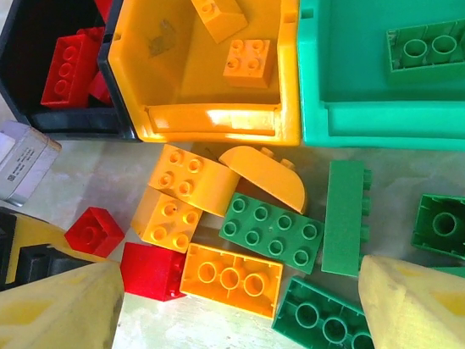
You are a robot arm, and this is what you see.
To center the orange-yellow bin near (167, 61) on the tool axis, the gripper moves 5.5cm left and 2.4cm up.
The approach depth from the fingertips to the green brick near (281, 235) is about 9.4cm.
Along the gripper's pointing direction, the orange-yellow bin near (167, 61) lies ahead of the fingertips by 19.4cm.
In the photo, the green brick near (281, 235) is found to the right of the gripper.
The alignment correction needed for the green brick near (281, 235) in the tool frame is 2.7cm right and 6.4cm down.
